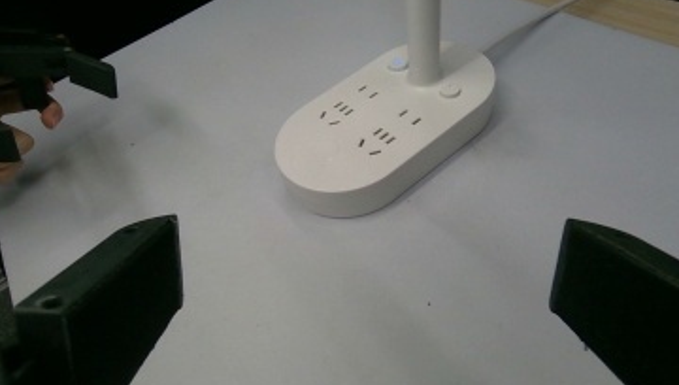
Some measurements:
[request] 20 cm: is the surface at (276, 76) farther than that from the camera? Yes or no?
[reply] Yes
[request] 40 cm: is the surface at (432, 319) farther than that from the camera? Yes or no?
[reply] No
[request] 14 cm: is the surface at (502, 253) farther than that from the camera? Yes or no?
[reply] Yes
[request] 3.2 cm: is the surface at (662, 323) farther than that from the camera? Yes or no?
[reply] Yes
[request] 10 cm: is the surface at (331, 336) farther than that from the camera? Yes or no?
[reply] Yes
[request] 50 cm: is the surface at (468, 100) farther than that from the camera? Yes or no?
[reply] No
